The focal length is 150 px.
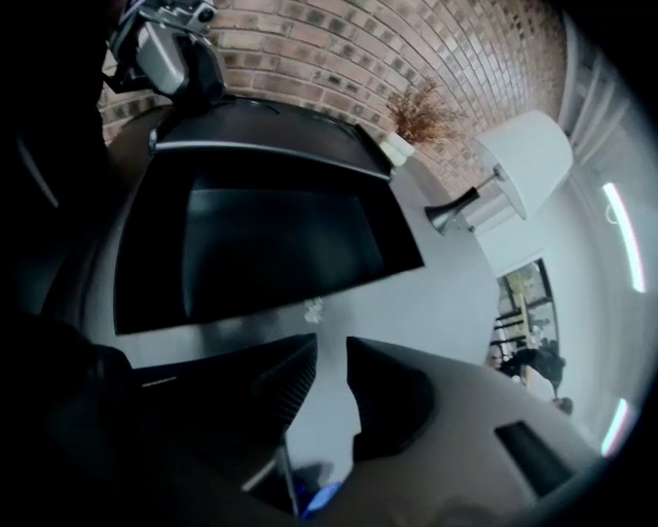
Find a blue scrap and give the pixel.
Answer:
[320, 499]

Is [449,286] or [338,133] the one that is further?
[449,286]

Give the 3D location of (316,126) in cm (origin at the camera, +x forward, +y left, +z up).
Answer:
(15.7, 1.7, 16.9)

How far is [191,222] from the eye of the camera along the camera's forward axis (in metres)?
0.11

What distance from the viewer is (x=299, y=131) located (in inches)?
5.36

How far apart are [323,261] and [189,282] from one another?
125 mm

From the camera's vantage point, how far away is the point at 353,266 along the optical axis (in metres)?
0.18

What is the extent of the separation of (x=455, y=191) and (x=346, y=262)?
1966mm

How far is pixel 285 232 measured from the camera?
0.504 ft

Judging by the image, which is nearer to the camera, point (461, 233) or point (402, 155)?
point (402, 155)

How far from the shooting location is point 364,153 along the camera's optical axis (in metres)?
0.17

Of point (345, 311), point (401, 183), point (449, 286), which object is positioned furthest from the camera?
point (401, 183)

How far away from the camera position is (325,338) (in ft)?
0.44

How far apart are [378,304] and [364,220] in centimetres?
11.3

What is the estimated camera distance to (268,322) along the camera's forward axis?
0.12m

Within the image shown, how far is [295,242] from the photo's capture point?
155 mm

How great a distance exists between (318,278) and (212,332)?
0.343 ft

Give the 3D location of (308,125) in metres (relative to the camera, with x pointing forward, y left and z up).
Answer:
(0.152, 0.025, 0.165)
